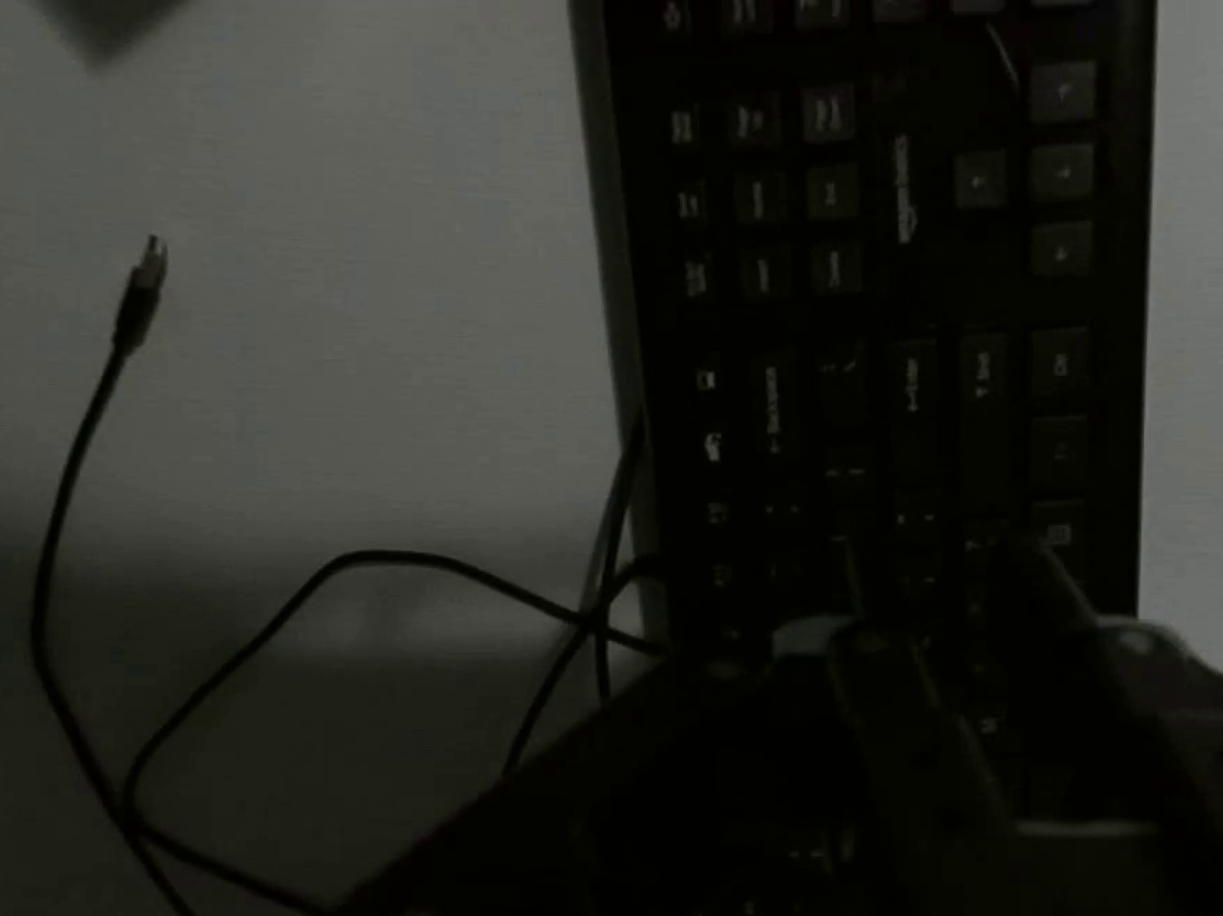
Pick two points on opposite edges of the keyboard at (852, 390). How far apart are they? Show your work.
True size ≈ 15.1 cm
Opposite edges: (621, 390), (1142, 390)
Apparent size = 1142 - 621 = 521 px
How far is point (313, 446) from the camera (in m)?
0.336
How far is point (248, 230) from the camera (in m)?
0.317
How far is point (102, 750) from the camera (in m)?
0.390
